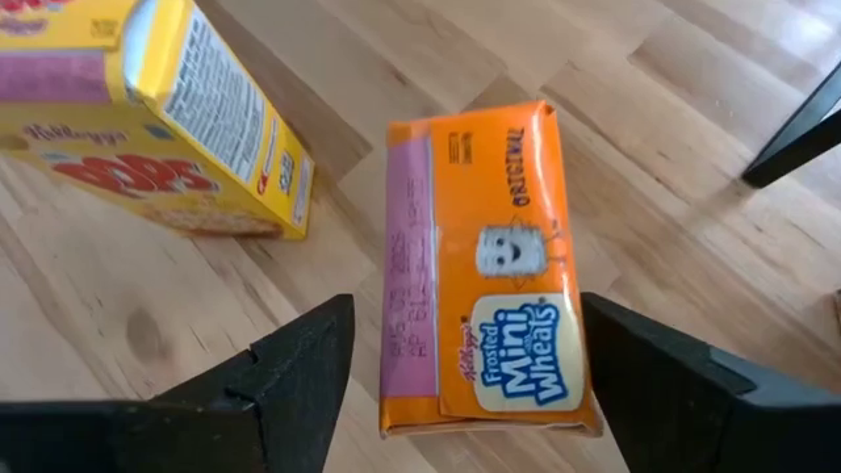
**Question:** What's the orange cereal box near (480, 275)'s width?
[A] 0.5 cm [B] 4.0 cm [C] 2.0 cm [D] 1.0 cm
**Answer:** [B]

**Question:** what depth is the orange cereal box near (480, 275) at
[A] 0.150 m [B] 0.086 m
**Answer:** [B]

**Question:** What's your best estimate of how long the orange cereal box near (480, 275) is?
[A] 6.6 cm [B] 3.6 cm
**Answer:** [A]

